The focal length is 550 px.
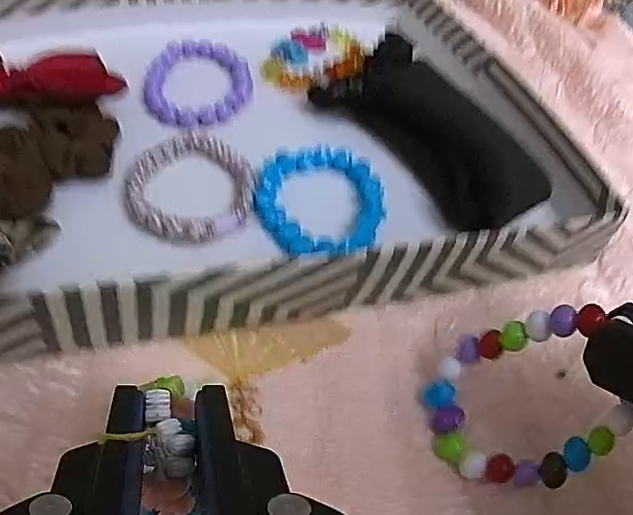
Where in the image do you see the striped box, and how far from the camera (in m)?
(84, 325), 0.152 m

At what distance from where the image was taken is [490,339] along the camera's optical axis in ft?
0.60

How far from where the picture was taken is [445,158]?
9.53 inches

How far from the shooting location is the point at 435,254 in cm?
18.6

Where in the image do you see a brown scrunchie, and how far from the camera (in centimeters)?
[28,164], 19.1 centimeters

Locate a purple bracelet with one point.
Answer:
(197, 83)

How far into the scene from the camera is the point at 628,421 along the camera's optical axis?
0.449ft

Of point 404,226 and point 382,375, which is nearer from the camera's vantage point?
point 382,375

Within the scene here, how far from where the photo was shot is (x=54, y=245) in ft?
0.62

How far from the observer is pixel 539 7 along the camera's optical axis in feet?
1.28

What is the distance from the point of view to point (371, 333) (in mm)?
199

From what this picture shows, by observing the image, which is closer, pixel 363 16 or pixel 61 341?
pixel 61 341

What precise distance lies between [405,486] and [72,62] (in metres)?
0.23

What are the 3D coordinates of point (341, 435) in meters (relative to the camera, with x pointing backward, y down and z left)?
(-0.171, 0.057, -0.010)

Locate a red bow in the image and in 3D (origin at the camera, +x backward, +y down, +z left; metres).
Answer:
(28, 83), at (-0.219, -0.083, 0.129)

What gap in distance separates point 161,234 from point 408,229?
0.345 ft

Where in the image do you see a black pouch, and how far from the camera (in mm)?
[446, 150], 242 mm

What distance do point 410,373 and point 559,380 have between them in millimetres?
67

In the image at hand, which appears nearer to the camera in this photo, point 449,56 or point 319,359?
point 319,359

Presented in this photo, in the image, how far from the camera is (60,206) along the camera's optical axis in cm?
20.2

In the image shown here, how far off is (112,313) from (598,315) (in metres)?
0.14

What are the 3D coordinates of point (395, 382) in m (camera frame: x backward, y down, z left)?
(-0.187, 0.043, -0.029)
